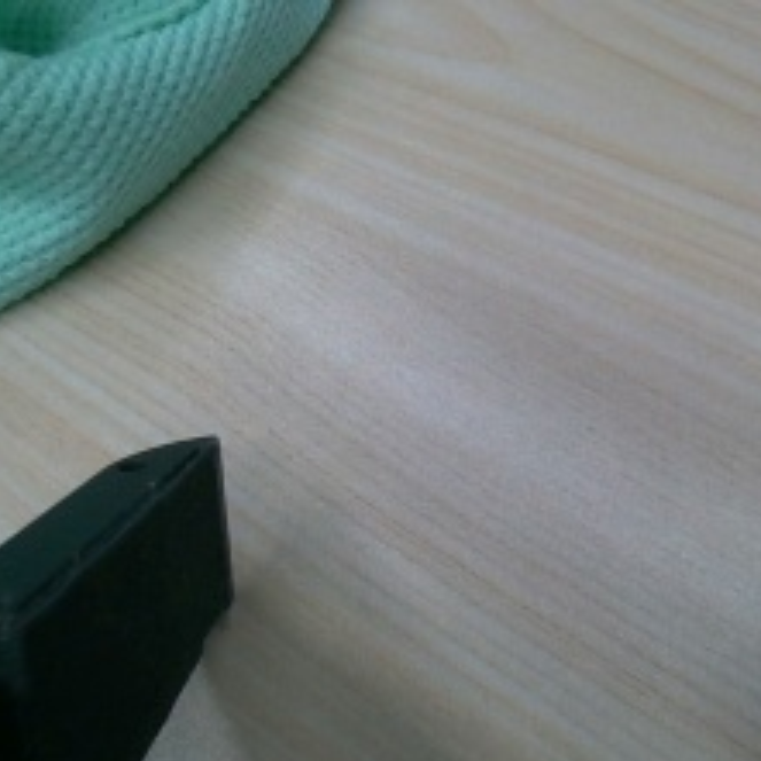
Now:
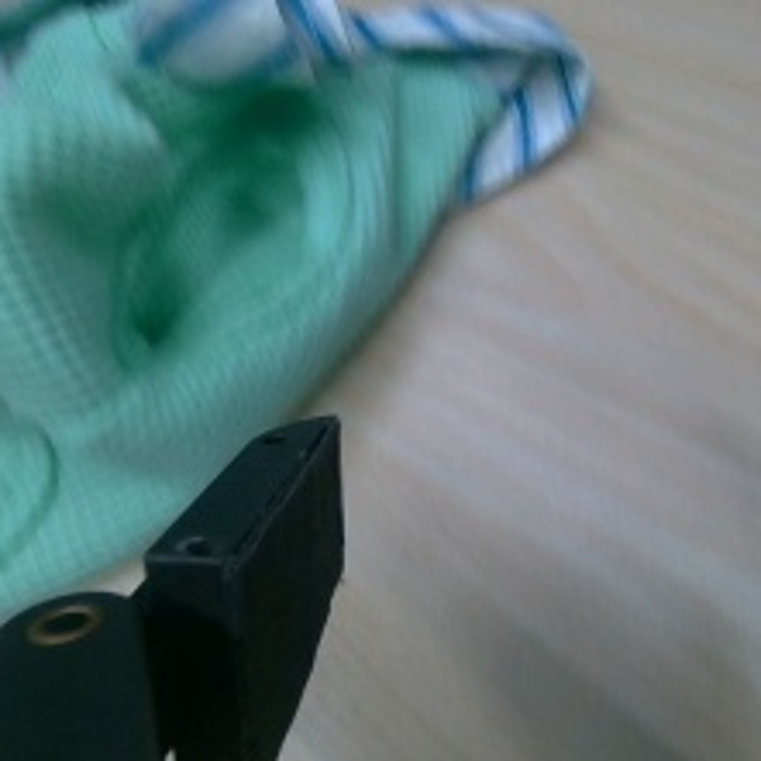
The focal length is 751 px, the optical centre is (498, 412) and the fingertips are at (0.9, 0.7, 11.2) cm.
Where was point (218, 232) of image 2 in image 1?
out of view
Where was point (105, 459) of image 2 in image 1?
out of view
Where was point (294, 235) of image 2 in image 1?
out of view
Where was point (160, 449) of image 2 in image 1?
[28, 130]
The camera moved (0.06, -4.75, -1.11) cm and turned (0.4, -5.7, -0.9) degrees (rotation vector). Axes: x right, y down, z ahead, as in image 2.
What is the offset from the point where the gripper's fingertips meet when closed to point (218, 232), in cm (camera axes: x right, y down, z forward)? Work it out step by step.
Same point in image 1: out of view, so can't triangulate
Depth by eye ≈ 16.4 cm
Right of the camera = (x - centre x) * depth / focal length = (218 - 498) * 16.4 / 751 = -6.1 cm
Down from the camera = (y - centre y) * depth / focal length = (232 - 412) * 16.4 / 751 = -3.9 cm
Offset = (right, down, depth) - fingertips = (-6.1, -3.9, 16.4) - (0.9, 0.7, 11.2) = (-7.0, -4.6, 5.2) cm
Would the fingertips close on that exact spot? no
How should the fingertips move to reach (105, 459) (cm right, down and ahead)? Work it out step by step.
Same point in image 1: out of view, so can't triangulate
Depth by eye ≈ 14.3 cm
Right of the camera = (x - centre x) * depth / focal length = (105 - 498) * 14.3 / 751 = -7.5 cm
Down from the camera = (y - centre y) * depth / focal length = (459 - 412) * 14.3 / 751 = 0.9 cm
Offset = (right, down, depth) - fingertips = (-7.5, 0.9, 14.3) - (0.9, 0.7, 11.2) = (-8.4, 0.2, 3.1) cm
Would the fingertips close on that exact spot? no
